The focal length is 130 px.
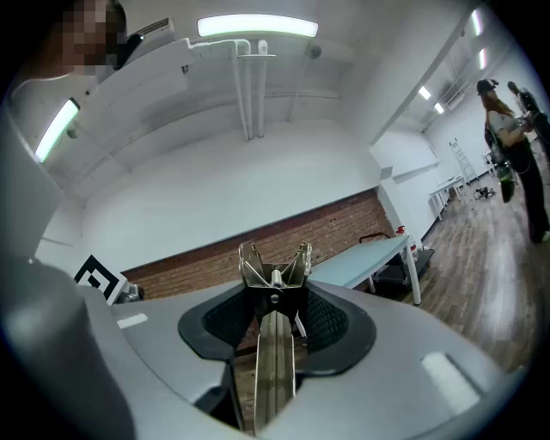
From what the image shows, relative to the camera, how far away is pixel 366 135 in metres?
1.649

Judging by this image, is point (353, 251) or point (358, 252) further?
point (353, 251)

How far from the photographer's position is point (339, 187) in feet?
5.276

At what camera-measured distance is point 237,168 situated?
1512 mm

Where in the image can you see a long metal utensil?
[276, 276]

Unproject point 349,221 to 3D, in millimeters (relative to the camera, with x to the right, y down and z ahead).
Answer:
(1008, 62, 1625)

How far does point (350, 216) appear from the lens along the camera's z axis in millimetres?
1643

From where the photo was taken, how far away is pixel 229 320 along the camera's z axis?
67 millimetres

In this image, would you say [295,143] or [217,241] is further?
[295,143]

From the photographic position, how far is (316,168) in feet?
5.392

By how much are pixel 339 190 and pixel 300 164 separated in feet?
2.067

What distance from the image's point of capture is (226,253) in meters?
1.355

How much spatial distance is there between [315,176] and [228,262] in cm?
149.8

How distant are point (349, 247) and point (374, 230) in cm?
54.4

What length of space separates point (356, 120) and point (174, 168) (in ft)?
9.623

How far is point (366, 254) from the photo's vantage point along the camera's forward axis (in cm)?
96.7

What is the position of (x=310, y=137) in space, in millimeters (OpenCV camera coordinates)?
(551, -1245, 1813)

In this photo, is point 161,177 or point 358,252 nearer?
point 358,252
